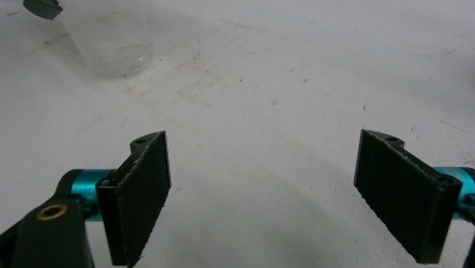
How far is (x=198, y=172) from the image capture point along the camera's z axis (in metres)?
0.136

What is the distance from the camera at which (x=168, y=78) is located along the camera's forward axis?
190mm

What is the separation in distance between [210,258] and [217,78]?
121 mm

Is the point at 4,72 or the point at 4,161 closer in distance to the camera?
the point at 4,161

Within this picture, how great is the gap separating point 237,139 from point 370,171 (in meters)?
0.075

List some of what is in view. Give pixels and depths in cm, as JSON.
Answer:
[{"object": "cup", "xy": [112, 40], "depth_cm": 18.5}]

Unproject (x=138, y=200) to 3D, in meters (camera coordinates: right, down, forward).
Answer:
(-0.027, 0.018, 0.073)

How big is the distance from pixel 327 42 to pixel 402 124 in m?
0.096

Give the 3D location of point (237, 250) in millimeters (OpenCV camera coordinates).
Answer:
(0, 49, 110)

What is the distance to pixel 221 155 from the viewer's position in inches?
5.63

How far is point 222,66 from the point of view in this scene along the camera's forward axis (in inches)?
7.79

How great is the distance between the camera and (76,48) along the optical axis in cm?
22.3

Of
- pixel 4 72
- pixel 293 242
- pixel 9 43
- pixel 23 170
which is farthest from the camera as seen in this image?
pixel 9 43

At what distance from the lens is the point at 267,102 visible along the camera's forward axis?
17.0 centimetres

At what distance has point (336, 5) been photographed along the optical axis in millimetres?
262

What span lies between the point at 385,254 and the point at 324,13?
21.8 centimetres

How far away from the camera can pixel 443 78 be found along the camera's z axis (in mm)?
181

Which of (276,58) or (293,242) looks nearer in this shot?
(293,242)
